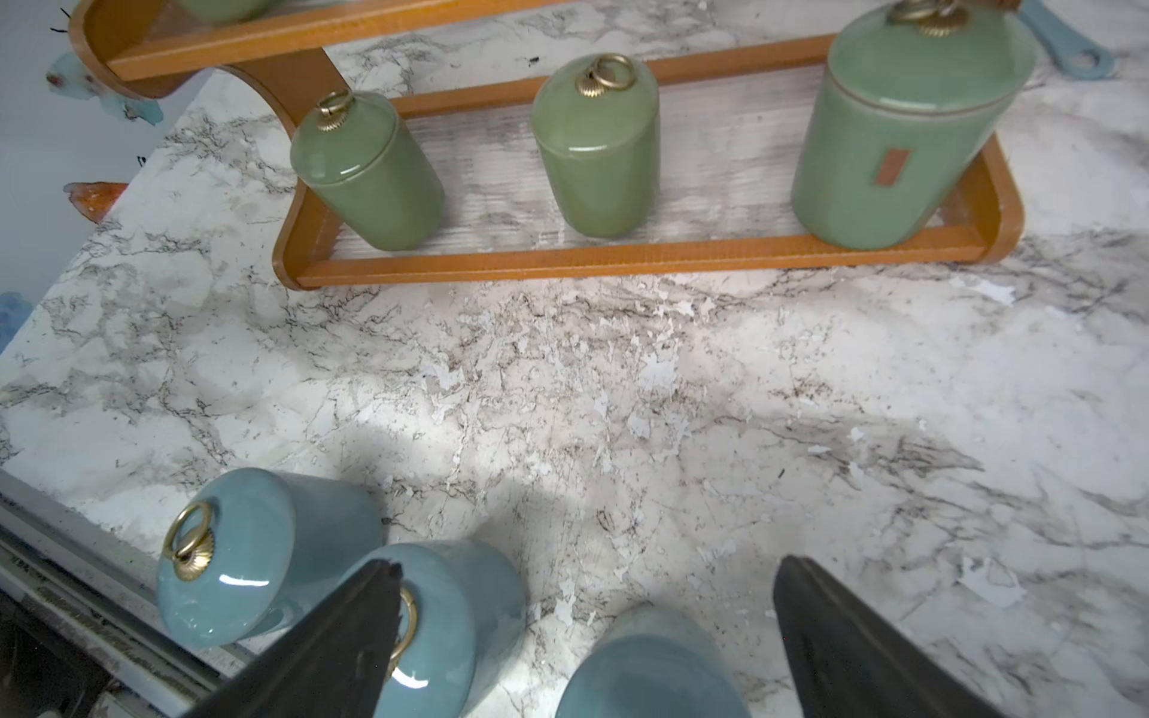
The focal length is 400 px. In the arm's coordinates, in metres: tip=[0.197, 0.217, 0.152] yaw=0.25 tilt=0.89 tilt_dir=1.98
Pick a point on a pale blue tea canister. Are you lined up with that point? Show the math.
Pale blue tea canister: at (269, 534)
Spot straight below the gripper: (628, 563)
Gap right in the image ≈ -0.161 m
Gap up in the image ≈ 0.011 m
Image right, in the arm's axes = (cos(yaw), sin(yaw)) = (cos(0.25), sin(0.25)) = (0.969, 0.247)
Image up, in the arm's axes = (-sin(yaw), cos(yaw)) = (-0.247, 0.969)
Move = gap right × image right + gap up × image up = -0.161 × (0.969, 0.247) + 0.011 × (-0.247, 0.969) = (-0.159, -0.029) m
New position = tip + move = (0.197, 0.217) + (-0.159, -0.029) = (0.038, 0.188) m
Distance to move = √((-0.159)² + (-0.029)²) = 0.162 m
Lined up (within 0.02 m)? 0.162 ≥ 0.02, so no
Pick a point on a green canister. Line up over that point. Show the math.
Green canister: at (931, 63)
Spot straight below the gripper: (628, 563)
Gap right in the image ≈ 0.144 m
Gap up in the image ≈ 0.185 m
Image right, in the arm's axes = (cos(yaw), sin(yaw)) = (cos(0.25), sin(0.25)) = (0.969, 0.247)
Image up, in the arm's axes = (-sin(yaw), cos(yaw)) = (-0.247, 0.969)
Move = gap right × image right + gap up × image up = 0.144 × (0.969, 0.247) + 0.185 × (-0.247, 0.969) = (0.094, 0.215) m
New position = tip + move = (0.197, 0.217) + (0.094, 0.215) = (0.291, 0.432) m
Distance to move = √(0.094² + 0.215²) = 0.235 m
Lined up already (within 0.02 m)? 0.235 ≥ 0.02, so no
